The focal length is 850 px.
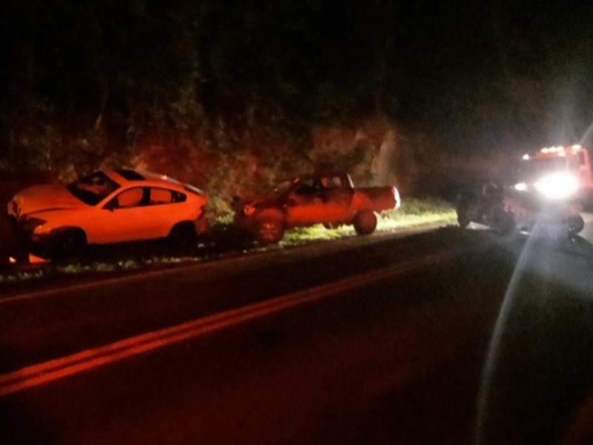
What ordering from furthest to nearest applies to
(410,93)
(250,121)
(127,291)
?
(410,93)
(250,121)
(127,291)

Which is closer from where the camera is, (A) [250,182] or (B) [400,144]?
(A) [250,182]

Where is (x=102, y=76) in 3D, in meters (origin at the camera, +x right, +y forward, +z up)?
(-4.95, 21.64, 3.72)

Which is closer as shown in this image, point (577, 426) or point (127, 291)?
point (577, 426)

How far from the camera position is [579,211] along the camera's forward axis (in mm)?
23234

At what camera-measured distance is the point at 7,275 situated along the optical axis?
14078mm

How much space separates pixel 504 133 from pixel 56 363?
113 ft

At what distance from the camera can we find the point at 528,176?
2612 centimetres

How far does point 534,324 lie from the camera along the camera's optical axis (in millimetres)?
10719

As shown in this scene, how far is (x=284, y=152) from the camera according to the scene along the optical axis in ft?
88.3

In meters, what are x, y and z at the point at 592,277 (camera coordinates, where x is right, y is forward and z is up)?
(5.16, 14.78, -0.96)

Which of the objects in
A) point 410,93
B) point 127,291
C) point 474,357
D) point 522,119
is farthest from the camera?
point 522,119

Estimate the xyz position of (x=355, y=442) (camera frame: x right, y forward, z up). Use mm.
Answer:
(447, 6438, -1669)

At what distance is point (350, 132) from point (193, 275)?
55.4ft

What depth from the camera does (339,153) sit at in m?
29.7

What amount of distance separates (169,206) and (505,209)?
899 centimetres

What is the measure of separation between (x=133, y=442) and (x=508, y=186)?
1791 centimetres

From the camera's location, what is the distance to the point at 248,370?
821cm

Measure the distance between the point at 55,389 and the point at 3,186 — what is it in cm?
1264

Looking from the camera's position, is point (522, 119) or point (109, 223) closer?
point (109, 223)

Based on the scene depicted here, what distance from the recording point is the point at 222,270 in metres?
14.8

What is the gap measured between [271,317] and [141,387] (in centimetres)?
324

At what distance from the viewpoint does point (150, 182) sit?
57.5 ft
